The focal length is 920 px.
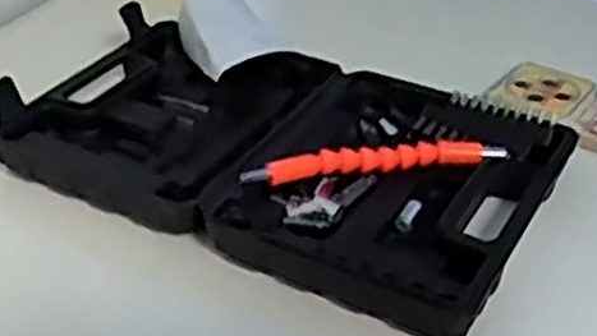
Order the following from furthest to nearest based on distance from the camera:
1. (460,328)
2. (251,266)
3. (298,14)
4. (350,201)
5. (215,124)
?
1. (298,14)
2. (215,124)
3. (350,201)
4. (251,266)
5. (460,328)

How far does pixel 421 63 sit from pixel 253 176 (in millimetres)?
589

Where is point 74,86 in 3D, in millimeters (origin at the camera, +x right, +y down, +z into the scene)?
(-181, -66, 737)

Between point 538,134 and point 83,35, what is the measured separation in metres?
0.422

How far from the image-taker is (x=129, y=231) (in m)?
0.573

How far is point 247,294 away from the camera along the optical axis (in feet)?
1.790

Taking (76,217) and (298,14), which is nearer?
(76,217)

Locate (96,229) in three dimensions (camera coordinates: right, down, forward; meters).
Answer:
(-0.128, 0.039, 0.578)

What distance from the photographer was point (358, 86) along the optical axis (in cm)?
68.8

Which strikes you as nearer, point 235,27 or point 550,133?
point 550,133

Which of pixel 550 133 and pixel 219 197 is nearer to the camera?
pixel 219 197

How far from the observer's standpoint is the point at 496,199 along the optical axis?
2.003ft

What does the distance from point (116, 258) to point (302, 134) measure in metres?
0.152

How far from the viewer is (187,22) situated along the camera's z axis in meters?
0.734

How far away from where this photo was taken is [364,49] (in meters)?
1.136

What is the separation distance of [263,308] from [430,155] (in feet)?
0.487

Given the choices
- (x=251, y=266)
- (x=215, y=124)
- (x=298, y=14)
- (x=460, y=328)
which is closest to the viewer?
(x=460, y=328)

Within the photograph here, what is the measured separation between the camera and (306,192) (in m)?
0.592

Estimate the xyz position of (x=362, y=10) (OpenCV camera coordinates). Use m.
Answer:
(0.073, -0.181, 1.071)

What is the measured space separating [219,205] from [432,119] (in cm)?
16.3

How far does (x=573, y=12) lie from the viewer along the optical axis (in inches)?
35.48

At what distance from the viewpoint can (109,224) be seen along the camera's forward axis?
576 millimetres

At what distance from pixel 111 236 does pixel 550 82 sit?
354 mm
